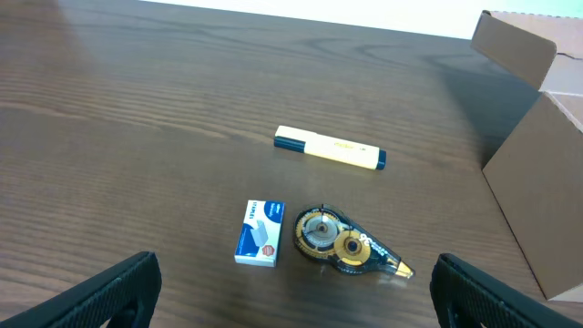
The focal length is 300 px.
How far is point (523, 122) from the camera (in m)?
0.26
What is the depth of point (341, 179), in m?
0.29
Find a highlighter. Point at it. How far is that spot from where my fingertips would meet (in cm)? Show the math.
Where the fingertips would meet: at (290, 269), depth: about 9.5 cm
Highlighter: at (357, 154), depth: about 30.1 cm
Forward = object depth - fingertip depth = 30.1 - 9.5 = 20.6 cm
Right of the fingertips: about 6.6 cm
Down from the fingertips: about -4.4 cm
Straight-line distance = sqrt(forward^2 + right^2 + down^2) = sqrt(20.6^2 + 6.6^2 + (-4.4)^2) = 22.1 cm
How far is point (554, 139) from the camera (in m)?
0.22
